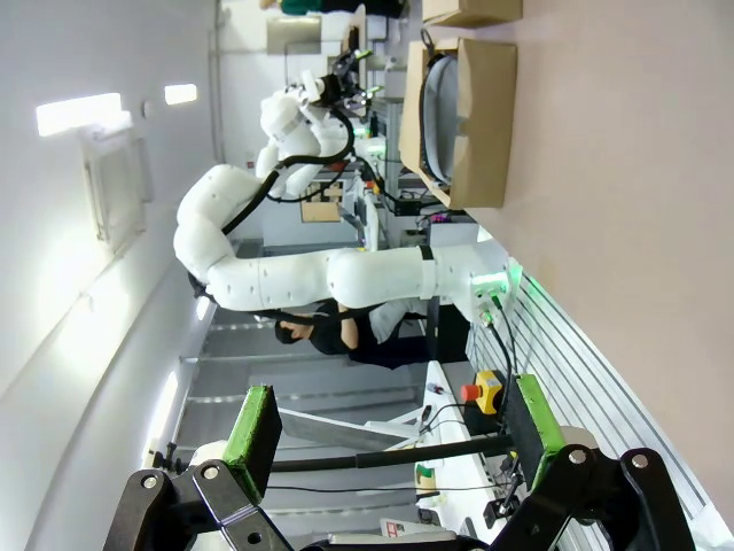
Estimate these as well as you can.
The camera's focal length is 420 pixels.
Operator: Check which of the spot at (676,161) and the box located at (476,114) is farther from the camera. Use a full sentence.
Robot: Of the spot at (676,161) and the box located at (476,114), the more distant from the viewpoint is the box located at (476,114).
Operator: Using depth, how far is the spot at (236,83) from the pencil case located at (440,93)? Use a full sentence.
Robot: The direct distance between the spot at (236,83) and the pencil case located at (440,93) works out to 5.46 metres.
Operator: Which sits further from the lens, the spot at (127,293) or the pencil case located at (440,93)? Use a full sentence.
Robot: Looking at the pencil case located at (440,93) and the spot at (127,293), the one further back is the spot at (127,293).
